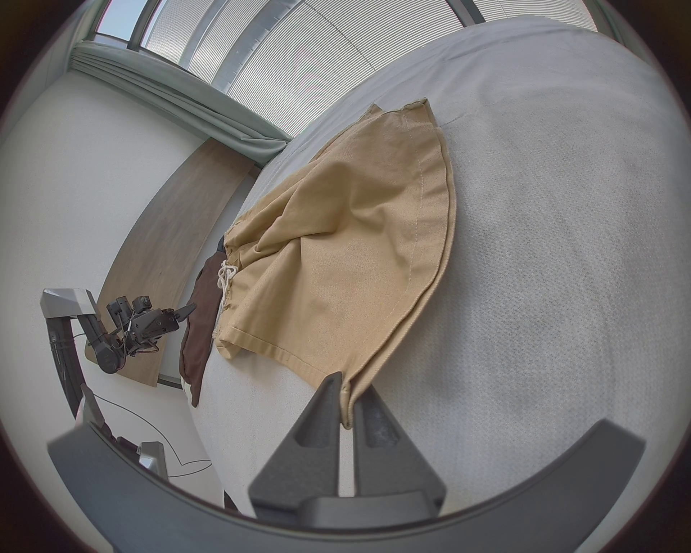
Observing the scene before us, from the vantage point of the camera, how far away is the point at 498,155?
90 millimetres

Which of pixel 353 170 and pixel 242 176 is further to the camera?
pixel 242 176

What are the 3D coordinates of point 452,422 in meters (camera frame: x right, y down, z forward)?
(0.048, 0.064, 0.062)

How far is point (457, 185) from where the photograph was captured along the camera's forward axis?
10.7 centimetres

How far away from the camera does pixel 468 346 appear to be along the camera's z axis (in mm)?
73

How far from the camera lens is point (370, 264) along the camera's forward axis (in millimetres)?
135

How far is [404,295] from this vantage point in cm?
9.9

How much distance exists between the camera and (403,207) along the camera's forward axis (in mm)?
122

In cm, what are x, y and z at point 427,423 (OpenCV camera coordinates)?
(3.9, 6.9, 6.9)

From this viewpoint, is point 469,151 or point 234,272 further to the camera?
point 234,272

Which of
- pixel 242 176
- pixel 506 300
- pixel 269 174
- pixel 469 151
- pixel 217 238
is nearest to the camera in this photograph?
pixel 506 300

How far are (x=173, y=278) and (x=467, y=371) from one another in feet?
3.588

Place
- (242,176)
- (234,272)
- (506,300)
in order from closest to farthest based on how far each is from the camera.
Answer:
(506,300) < (234,272) < (242,176)

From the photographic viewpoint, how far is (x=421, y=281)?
91 mm

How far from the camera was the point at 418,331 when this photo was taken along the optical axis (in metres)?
0.093

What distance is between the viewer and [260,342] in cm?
15.2

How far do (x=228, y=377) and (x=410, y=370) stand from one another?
0.273m

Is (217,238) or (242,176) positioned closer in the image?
(217,238)

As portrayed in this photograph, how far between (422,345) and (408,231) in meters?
0.068

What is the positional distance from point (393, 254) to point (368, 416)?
3.80 inches

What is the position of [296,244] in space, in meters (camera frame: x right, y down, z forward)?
(-0.051, -0.035, 0.194)

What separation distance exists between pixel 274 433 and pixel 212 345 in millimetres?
335

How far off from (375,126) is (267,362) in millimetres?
251
